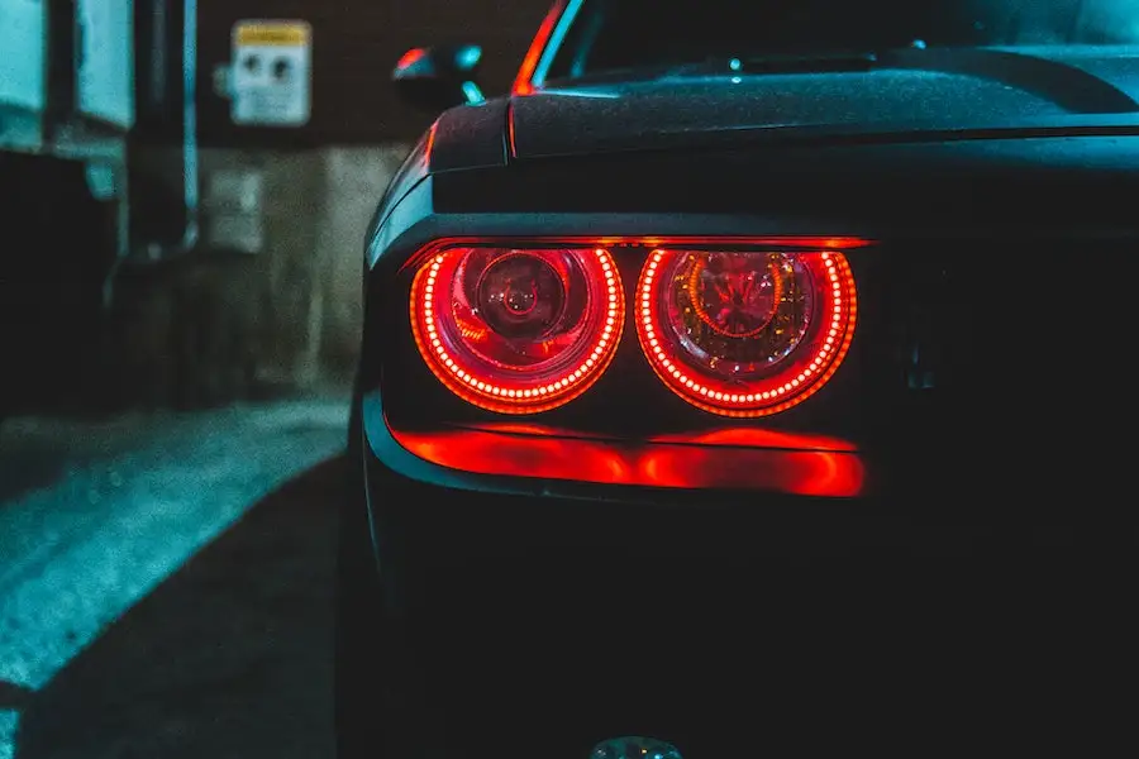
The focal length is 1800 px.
(1) Between pixel x=889, y=304 and the car side mirror, which is at greater depth?
Solution: I think the car side mirror.
(2) What's the camera's distance to pixel x=561, y=249 (feet)?
Solution: Around 6.1ft.
(3) Checking: how far is pixel x=547, y=62 from my camera right now (feet)?
Solution: The camera is 9.2ft from pixel x=547, y=62.
(4) Estimate the camera's range to pixel x=390, y=301. Report lengths in feet.
Solution: Around 6.1ft.
